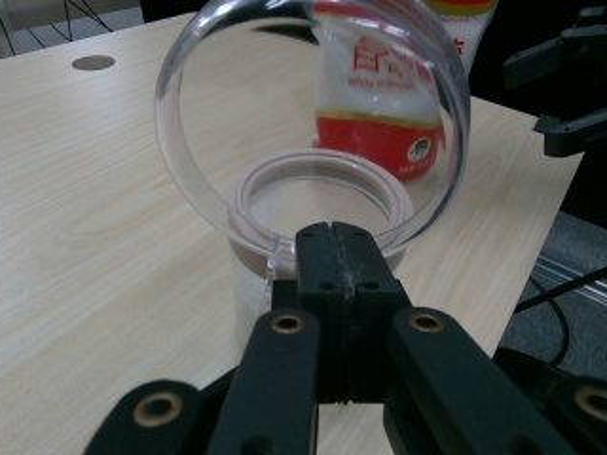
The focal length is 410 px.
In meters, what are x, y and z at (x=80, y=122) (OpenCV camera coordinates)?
(-0.204, -0.096, 0.372)

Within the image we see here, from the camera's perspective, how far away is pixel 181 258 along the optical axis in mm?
263

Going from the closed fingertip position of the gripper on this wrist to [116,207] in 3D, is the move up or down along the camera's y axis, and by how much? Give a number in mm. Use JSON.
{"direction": "up", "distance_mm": 22}

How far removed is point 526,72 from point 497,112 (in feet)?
0.517

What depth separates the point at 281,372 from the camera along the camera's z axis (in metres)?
0.060

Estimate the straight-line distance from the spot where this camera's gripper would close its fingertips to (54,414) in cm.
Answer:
16.3

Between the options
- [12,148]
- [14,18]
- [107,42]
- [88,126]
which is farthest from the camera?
[14,18]

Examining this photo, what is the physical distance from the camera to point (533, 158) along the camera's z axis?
0.395 meters

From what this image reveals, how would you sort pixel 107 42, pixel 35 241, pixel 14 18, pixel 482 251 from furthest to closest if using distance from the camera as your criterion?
1. pixel 14 18
2. pixel 107 42
3. pixel 482 251
4. pixel 35 241

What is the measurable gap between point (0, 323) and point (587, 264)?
1407 millimetres

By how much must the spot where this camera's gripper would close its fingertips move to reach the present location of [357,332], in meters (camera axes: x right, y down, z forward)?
(0.003, 0.013, -0.032)

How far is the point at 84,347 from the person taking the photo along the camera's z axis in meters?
0.212

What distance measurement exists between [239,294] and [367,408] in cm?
8.5

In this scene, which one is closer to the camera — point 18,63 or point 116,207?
point 116,207

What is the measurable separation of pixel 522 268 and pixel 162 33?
529 mm

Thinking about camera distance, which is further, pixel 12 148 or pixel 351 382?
pixel 12 148

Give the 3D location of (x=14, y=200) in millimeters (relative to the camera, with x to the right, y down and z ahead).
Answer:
(-207, -20, 289)

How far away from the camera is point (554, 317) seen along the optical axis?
1067mm

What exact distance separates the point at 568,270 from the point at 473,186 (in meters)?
1.047

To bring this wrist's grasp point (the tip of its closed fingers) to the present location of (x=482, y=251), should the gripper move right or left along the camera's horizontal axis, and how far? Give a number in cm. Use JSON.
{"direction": "right", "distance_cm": 11.9}

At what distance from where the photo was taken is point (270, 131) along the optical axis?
390 millimetres

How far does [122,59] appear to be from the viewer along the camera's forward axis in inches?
19.03

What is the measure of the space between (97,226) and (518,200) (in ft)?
1.069

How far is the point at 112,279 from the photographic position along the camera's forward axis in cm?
24.6

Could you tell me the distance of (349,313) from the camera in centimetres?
8.1

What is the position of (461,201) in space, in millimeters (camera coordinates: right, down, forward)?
(128, -21, 334)

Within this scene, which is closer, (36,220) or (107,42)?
(36,220)
